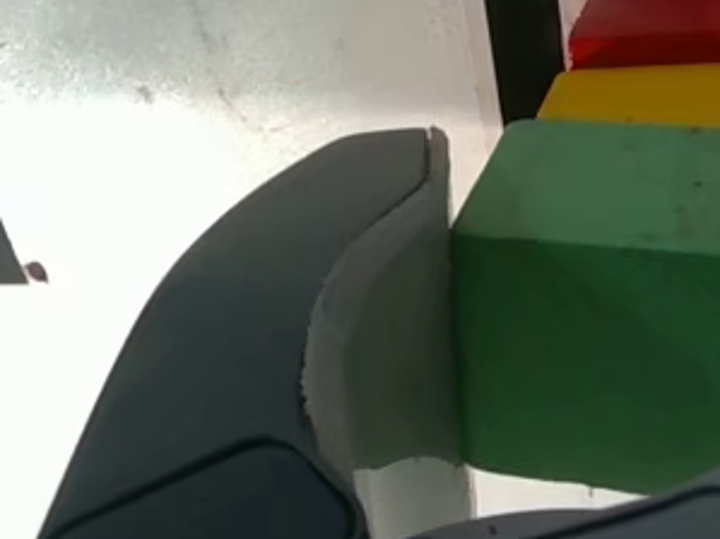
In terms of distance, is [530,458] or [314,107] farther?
[314,107]

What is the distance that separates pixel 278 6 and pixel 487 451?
0.16 metres

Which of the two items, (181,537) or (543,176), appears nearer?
(181,537)

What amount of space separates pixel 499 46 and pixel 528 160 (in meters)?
0.11

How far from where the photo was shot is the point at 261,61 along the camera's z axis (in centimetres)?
25.2

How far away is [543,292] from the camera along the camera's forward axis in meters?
0.11

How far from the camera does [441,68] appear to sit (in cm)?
23.5

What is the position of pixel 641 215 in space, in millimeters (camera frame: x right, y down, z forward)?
(33, -6, 108)

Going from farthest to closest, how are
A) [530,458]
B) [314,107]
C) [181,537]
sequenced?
1. [314,107]
2. [530,458]
3. [181,537]

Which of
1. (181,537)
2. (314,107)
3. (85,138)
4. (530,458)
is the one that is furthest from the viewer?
(85,138)

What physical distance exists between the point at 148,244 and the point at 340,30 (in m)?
0.10

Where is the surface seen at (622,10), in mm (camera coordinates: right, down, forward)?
(55, -55, 192)

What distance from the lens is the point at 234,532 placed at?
0.229 feet

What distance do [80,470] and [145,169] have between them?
21.5 cm

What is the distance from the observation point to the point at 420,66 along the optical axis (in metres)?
0.24

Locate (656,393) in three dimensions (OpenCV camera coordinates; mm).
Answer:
(35, 15, 108)

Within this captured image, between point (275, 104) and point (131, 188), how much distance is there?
0.06m

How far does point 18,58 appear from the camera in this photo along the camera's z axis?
0.28m

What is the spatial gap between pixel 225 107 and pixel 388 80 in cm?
4.9

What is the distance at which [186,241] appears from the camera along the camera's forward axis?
0.962 feet

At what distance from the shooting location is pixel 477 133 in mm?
241

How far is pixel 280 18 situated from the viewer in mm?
243
